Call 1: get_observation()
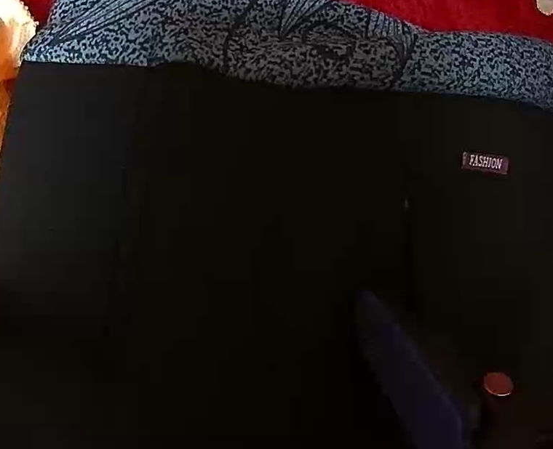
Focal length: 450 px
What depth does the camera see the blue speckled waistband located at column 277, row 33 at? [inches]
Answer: Measured from the camera, the blue speckled waistband located at column 277, row 33 is 5.7 in away.
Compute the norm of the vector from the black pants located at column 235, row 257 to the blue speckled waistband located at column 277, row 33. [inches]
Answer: distance from the black pants located at column 235, row 257 to the blue speckled waistband located at column 277, row 33 is roughly 3.1 in
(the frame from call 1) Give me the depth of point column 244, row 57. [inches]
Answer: Point column 244, row 57 is at a depth of 5.6 in.
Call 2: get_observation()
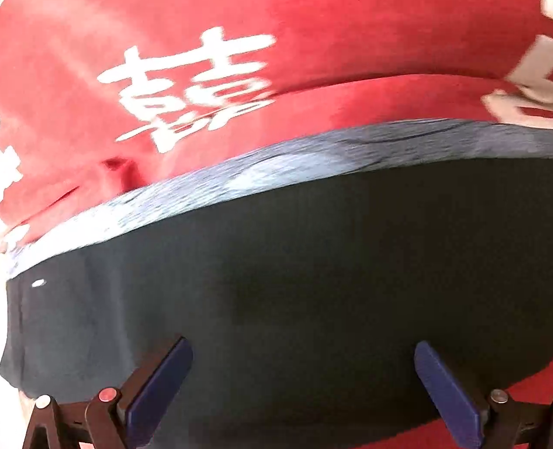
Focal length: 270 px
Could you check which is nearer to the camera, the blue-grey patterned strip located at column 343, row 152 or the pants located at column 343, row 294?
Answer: Of the pants located at column 343, row 294 and the blue-grey patterned strip located at column 343, row 152, the one nearer the lens is the pants.
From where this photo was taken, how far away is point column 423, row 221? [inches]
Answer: The camera is separated from point column 423, row 221 by 5.1 in.
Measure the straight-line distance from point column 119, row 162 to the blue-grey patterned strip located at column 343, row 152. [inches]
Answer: Going straight from point column 119, row 162 to the blue-grey patterned strip located at column 343, row 152 covers 9.1 in.
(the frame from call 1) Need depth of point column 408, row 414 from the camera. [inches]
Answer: The distance between the lens and point column 408, row 414 is 3.7 in.
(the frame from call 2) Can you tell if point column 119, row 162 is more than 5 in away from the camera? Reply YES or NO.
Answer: YES
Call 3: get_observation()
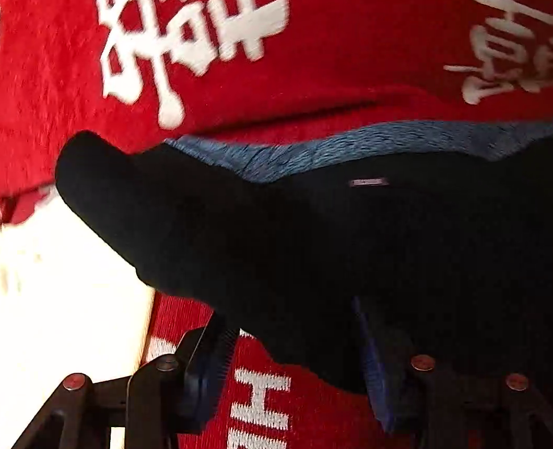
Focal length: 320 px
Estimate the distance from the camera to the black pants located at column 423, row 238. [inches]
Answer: Measured from the camera, the black pants located at column 423, row 238 are 5.7 in away.
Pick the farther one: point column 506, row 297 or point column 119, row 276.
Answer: Comparing point column 119, row 276 and point column 506, row 297, the more distant object is point column 119, row 276.
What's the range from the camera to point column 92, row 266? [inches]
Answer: Seen from the camera, point column 92, row 266 lies at a depth of 9.1 in.
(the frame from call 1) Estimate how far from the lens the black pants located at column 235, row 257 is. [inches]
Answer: From where the picture was taken, the black pants located at column 235, row 257 are about 5.0 in away.
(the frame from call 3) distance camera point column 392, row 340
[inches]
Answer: Looking through the camera, point column 392, row 340 is about 3.3 in away.
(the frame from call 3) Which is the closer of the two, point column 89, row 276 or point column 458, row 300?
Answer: Of point column 89, row 276 and point column 458, row 300, the shallower in depth is point column 458, row 300.
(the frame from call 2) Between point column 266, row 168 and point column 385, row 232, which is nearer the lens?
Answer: Of point column 385, row 232 and point column 266, row 168, the shallower in depth is point column 385, row 232.
